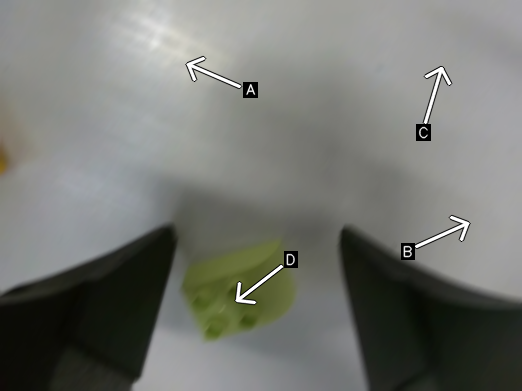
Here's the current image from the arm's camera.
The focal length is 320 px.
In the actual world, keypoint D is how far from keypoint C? About 0.134 m.
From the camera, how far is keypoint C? About 0.136 m.
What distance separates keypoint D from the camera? About 0.141 m.
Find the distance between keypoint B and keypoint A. About 0.152 m.
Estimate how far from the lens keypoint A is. About 0.129 m.
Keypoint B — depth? About 0.160 m.
